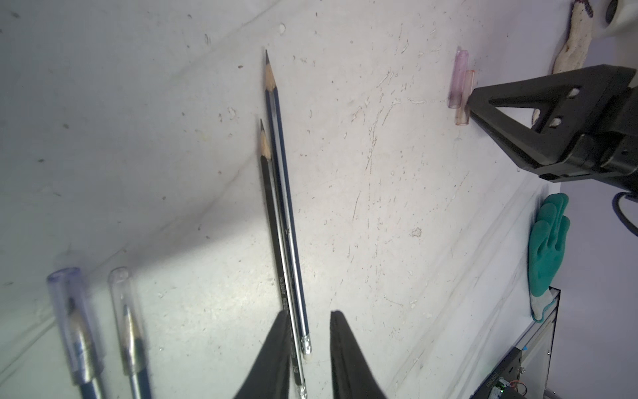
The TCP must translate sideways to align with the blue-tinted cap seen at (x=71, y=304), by 105 millimetres left.
